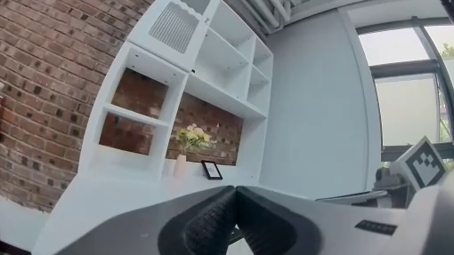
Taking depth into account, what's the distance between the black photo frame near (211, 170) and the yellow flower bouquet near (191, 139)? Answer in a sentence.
The yellow flower bouquet near (191, 139) lies at a distance from the black photo frame near (211, 170) of about 275 mm.
